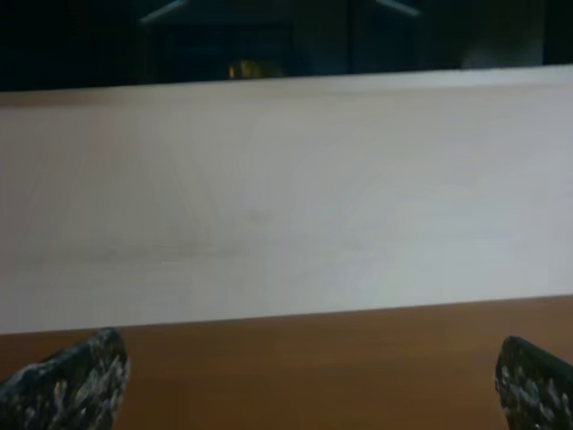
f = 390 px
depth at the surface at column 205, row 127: 23.7 in
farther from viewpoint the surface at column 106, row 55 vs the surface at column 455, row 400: the surface at column 106, row 55
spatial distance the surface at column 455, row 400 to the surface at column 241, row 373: 10.4 in
